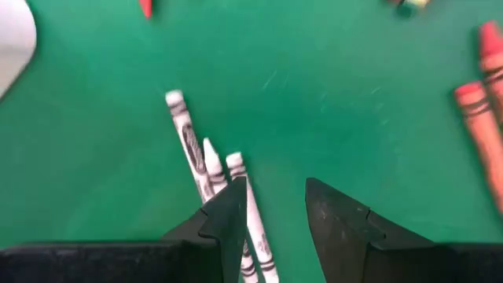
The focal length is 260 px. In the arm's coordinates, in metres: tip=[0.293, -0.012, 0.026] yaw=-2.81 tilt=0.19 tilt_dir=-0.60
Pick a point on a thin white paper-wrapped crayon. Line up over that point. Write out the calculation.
Thin white paper-wrapped crayon: pixel (234, 162)
Where the gripper would land: (278, 166)
Offset right in the image ≈ -0.025 m
Offset up in the image ≈ 0.002 m
Image right, in the arm's axes = (cos(yaw), sin(yaw)) = (cos(-2.81), sin(-2.81)) = (-0.946, -0.326)
Image up, in the arm's axes = (-sin(yaw), cos(yaw)) = (0.326, -0.946)
Move = offset right × image right + offset up × image up = -0.025 × (-0.946, -0.326) + 0.002 × (0.326, -0.946) = (0.024, 0.006) m
Target = tip + move = (0.293, -0.012) + (0.024, 0.006) = (0.317, -0.006) m
Length of the move = √(0.024² + 0.006²) = 0.025 m
Lined up before moving (within 0.02 m)? 0.025 ≥ 0.02, so no
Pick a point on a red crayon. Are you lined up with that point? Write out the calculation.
Red crayon: pixel (470, 93)
Where the gripper would land: (278, 166)
Offset right in the image ≈ 0.089 m
Offset up in the image ≈ 0.039 m
Image right, in the arm's axes = (cos(yaw), sin(yaw)) = (cos(-2.81), sin(-2.81)) = (-0.946, -0.326)
Image up, in the arm's axes = (-sin(yaw), cos(yaw)) = (0.326, -0.946)
Move = offset right × image right + offset up × image up = 0.089 × (-0.946, -0.326) + 0.039 × (0.326, -0.946) = (-0.071, -0.066) m
Target = tip + move = (0.293, -0.012) + (-0.071, -0.066) = (0.222, -0.078) m
Length of the move = √((-0.071)² + (-0.066)²) = 0.097 m
Lined up (within 0.02 m)? 0.097 ≥ 0.02, so no
